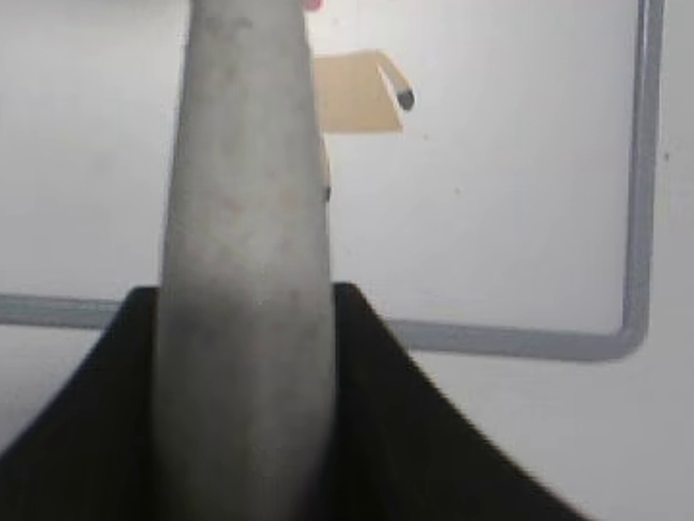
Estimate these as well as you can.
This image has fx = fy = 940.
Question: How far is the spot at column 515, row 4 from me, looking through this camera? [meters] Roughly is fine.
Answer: 0.30

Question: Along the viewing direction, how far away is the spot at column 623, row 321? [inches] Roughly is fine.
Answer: 12

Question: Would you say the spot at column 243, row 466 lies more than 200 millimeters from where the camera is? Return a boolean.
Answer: false

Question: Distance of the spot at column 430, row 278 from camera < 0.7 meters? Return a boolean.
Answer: true

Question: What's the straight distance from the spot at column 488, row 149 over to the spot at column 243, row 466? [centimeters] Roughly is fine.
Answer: 22

